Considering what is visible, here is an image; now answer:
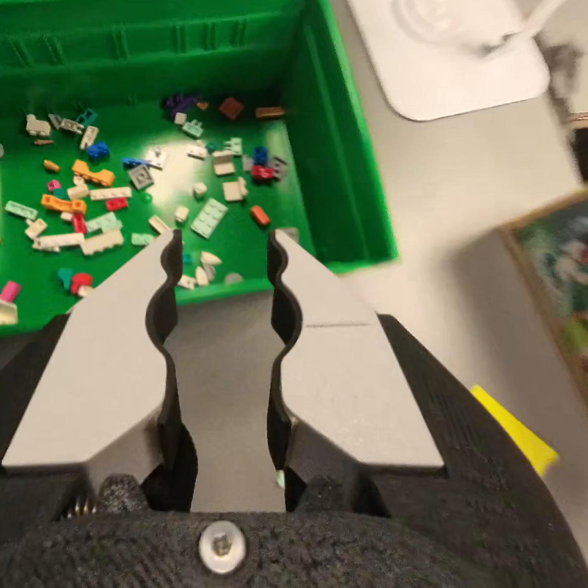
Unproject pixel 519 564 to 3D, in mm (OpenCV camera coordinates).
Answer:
(28, 35, 60)

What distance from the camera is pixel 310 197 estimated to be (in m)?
0.333

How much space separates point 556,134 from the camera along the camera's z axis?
42.6 centimetres

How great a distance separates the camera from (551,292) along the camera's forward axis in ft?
1.212

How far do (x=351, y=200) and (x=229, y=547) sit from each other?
24.4 centimetres

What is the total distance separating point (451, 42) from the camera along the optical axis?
41.1cm

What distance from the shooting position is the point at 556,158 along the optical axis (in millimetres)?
421

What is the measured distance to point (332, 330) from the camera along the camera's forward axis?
0.306ft

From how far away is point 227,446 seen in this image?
0.299m

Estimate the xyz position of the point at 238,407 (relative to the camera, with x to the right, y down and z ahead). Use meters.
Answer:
(-0.046, 0.086, 0.306)

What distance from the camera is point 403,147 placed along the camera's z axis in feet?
1.259

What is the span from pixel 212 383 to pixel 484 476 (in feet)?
0.840

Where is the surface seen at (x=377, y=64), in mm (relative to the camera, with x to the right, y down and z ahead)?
(76, -222, 389)

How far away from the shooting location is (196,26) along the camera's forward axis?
0.890 feet
